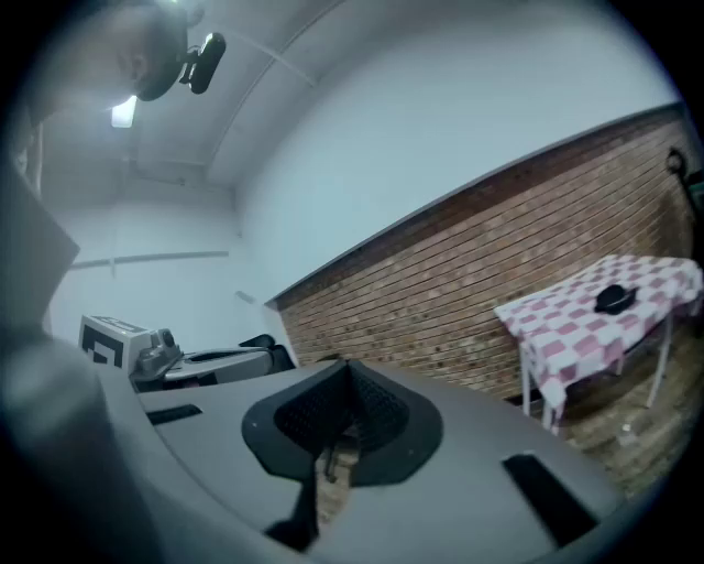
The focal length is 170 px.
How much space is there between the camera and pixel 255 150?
1.368m

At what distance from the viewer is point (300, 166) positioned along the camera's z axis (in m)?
1.131

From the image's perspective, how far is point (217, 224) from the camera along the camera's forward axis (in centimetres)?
150.0

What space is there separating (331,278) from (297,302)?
0.431m

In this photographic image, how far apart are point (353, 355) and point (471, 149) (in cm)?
156.9

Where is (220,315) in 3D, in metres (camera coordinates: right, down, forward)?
(-1.229, 0.336, 1.292)

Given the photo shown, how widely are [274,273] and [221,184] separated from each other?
61.69 inches

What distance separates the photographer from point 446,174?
0.741 meters

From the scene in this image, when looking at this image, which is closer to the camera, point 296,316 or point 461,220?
point 461,220

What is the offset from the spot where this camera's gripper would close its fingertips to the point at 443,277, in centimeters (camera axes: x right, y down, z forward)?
(55.4, -6.8, 82.1)

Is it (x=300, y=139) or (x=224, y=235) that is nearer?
(x=300, y=139)

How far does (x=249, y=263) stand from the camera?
1.621m

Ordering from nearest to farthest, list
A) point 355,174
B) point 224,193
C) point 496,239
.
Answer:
point 496,239 < point 355,174 < point 224,193

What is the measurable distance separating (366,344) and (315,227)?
0.922 m

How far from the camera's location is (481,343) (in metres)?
0.845

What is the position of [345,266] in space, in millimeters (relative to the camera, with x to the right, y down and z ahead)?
(-49, -97, 1193)

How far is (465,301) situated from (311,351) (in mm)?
1293

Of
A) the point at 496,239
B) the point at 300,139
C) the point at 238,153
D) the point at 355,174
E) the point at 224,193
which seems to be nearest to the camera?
the point at 496,239

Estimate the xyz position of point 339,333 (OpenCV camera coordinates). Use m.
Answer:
(-0.106, 0.424, 1.274)

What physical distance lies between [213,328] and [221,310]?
0.617 feet

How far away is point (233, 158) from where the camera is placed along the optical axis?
140.4 centimetres

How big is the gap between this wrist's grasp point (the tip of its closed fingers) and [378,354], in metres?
1.167

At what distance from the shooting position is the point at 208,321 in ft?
3.960

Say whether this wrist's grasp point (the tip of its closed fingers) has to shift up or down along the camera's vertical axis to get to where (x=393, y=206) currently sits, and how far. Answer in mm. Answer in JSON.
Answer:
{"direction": "up", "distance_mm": 467}

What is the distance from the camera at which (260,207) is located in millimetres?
1372

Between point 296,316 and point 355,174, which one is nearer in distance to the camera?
point 355,174

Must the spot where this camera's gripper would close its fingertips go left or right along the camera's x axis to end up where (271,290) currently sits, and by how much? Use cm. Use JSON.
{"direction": "left", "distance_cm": 71.4}
